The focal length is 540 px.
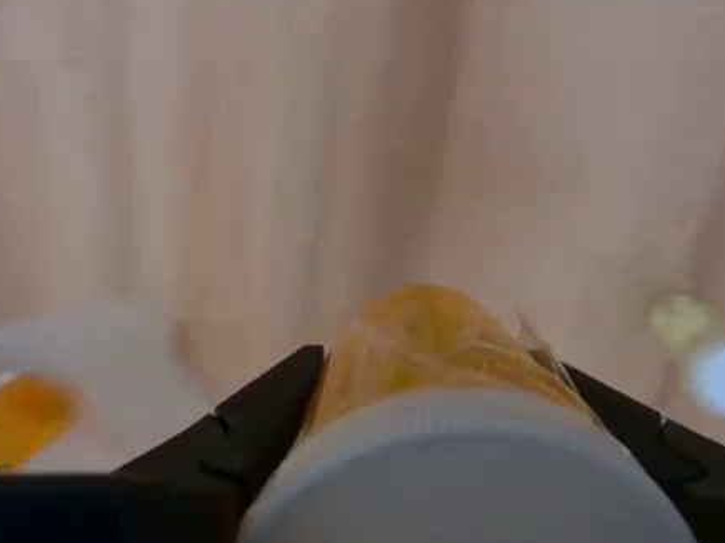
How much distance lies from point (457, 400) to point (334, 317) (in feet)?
0.630

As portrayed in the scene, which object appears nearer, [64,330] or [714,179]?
[714,179]

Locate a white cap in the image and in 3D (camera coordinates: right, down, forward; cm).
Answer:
(469, 490), at (1.2, 2.4, 5.7)

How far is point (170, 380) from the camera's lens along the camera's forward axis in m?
0.274

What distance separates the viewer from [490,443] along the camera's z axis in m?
0.057

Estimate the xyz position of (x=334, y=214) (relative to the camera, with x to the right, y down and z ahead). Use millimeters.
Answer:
(-12, -25, 237)

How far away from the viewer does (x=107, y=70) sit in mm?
237

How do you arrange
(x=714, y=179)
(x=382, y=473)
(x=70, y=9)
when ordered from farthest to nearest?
(x=70, y=9)
(x=714, y=179)
(x=382, y=473)

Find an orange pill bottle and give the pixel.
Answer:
(430,347)

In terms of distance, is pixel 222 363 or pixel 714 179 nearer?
pixel 714 179

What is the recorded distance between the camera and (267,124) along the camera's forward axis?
0.231 metres

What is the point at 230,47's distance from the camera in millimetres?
225

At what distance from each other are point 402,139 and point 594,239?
0.090 m

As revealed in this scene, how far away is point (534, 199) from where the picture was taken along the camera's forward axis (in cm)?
22.1

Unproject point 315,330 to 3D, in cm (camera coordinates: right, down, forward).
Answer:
(-2.2, 2.8, 25.4)

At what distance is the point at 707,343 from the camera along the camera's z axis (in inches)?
8.87

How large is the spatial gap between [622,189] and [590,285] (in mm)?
42

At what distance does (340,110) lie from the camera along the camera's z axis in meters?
0.225

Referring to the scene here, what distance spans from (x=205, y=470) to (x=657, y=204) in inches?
8.31
